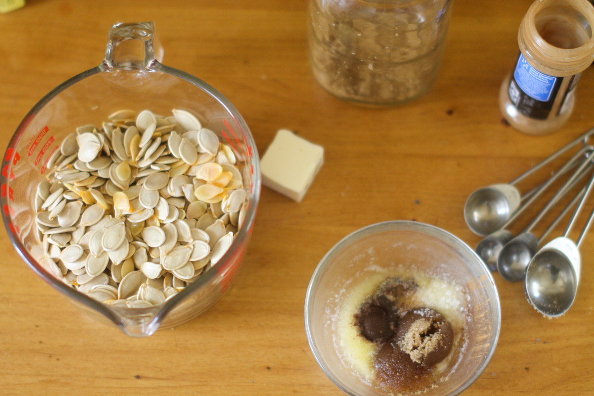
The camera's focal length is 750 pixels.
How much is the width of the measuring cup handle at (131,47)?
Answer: About 2.9 cm
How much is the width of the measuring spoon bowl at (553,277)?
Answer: About 3.5 cm
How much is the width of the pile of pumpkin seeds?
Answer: About 14.0 cm
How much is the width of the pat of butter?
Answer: About 3.9 cm
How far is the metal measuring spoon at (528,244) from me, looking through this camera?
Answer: About 49.5 cm
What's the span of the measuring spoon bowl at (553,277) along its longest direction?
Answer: About 5.3 cm
